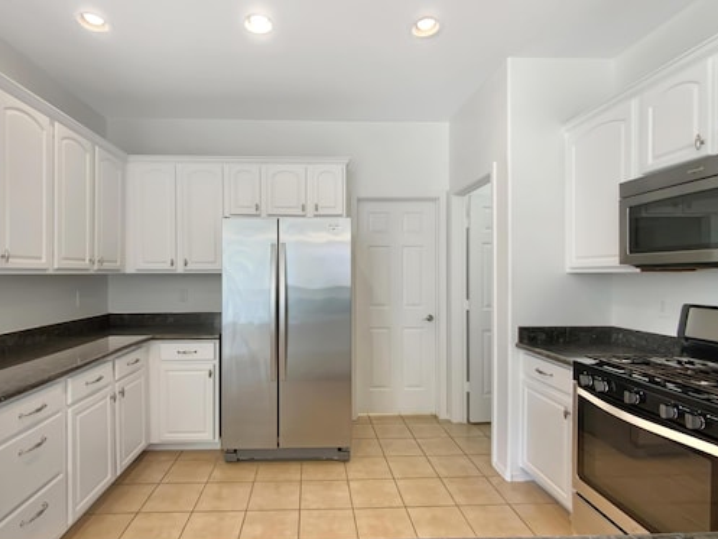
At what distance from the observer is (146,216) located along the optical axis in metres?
3.20

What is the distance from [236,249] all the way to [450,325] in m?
1.99

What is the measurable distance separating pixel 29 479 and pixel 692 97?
326cm

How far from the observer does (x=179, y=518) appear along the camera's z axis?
7.27ft

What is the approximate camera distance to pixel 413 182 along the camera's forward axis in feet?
12.5

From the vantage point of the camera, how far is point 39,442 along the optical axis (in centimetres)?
169

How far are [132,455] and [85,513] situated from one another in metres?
0.45

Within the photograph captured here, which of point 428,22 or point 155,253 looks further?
point 155,253

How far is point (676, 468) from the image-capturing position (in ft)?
5.11

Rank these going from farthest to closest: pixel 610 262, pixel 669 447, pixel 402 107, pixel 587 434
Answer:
pixel 402 107
pixel 610 262
pixel 587 434
pixel 669 447

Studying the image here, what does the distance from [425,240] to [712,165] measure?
2.25m

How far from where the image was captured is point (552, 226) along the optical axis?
274 cm

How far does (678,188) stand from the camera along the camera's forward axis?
196cm

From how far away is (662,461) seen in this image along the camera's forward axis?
1614 mm

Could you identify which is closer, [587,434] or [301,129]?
[587,434]

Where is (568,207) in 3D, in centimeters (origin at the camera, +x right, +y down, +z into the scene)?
(128, -38, 271)

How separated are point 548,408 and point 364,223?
83.1 inches

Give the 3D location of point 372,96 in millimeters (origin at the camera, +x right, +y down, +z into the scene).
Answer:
(83, -1317, 3213)

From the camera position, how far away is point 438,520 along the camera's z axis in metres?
2.30

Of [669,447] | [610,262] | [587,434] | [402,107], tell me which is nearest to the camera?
[669,447]

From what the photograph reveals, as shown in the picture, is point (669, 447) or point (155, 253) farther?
point (155, 253)

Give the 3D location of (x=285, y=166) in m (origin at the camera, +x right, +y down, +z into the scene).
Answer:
(-0.60, -0.82, 3.31)

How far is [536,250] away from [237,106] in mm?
2468
